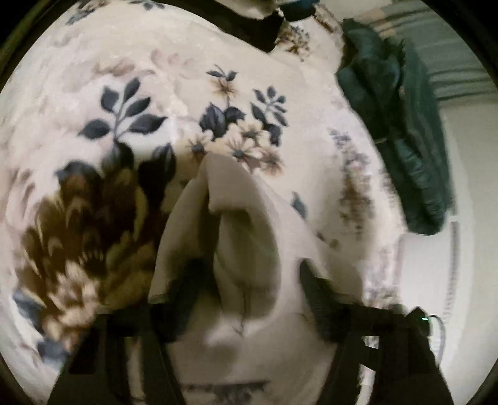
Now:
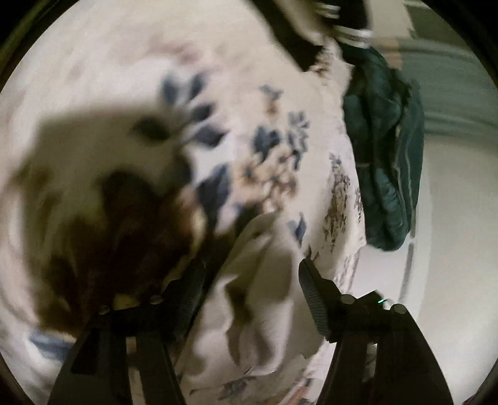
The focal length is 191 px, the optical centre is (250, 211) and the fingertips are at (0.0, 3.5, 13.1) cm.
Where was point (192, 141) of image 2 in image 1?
[128, 132]
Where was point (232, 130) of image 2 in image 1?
[171, 115]
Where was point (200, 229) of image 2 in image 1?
[145, 205]
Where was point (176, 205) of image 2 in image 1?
[117, 184]
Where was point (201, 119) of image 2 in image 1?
[136, 113]
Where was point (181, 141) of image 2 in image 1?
[118, 133]
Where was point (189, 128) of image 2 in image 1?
[125, 122]
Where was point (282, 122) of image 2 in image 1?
[243, 99]
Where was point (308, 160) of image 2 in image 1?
[293, 135]
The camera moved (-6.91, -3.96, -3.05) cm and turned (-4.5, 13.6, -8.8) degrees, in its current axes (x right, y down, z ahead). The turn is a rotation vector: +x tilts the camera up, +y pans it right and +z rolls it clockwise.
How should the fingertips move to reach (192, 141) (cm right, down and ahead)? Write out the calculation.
Same point in image 1: (128, 132)
Lens distortion: too large to triangulate
Estimated depth ≈ 11.7 cm
Right of the camera ≈ -3.9 cm
Down from the camera ≈ -4.7 cm
Offset = (right, down, depth) - fingertips = (-3.9, -4.7, 11.7) - (0.0, 3.5, 13.1) = (-3.9, -8.2, -1.4) cm
Between the fingers? no
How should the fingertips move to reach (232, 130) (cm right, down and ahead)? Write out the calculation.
Same point in image 1: (171, 115)
Lens distortion: too large to triangulate
Estimated depth ≈ 14.3 cm
Right of the camera ≈ -1.4 cm
Down from the camera ≈ -6.5 cm
Offset = (right, down, depth) - fingertips = (-1.4, -6.5, 14.3) - (0.0, 3.5, 13.1) = (-1.4, -10.0, 1.2) cm
Between the fingers? no
